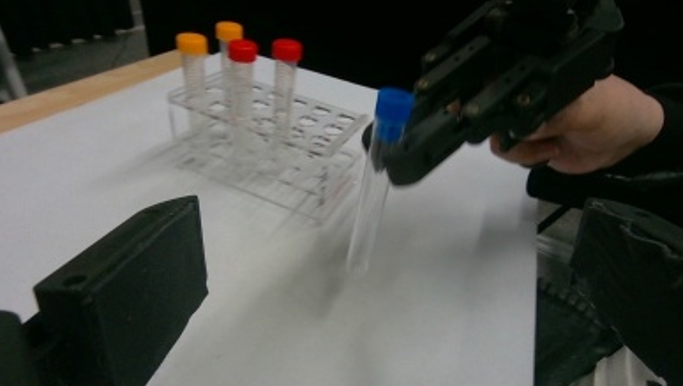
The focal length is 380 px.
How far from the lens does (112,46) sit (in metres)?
2.116

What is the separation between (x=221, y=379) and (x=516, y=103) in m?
0.210

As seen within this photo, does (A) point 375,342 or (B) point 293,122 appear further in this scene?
(B) point 293,122

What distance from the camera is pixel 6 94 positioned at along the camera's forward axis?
152.1cm

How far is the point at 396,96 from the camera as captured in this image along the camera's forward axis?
0.556 ft

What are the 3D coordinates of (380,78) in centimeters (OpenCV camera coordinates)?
(10.6, -31.0, 103.5)

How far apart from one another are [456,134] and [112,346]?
15.8 cm

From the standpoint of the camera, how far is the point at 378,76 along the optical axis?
1.035 meters

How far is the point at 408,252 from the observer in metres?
0.312

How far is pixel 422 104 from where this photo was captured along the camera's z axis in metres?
0.199

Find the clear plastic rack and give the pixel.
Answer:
(269,148)

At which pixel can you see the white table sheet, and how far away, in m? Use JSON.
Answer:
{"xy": [242, 337], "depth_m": 0.235}

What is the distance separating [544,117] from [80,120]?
437mm

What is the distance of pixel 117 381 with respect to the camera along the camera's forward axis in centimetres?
6.2

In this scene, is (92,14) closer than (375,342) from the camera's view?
No

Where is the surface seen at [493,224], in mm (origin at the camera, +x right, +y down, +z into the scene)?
(143, 30, 356)

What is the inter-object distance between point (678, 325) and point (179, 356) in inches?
9.02

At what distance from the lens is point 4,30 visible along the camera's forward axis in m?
1.753

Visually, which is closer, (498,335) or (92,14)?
(498,335)
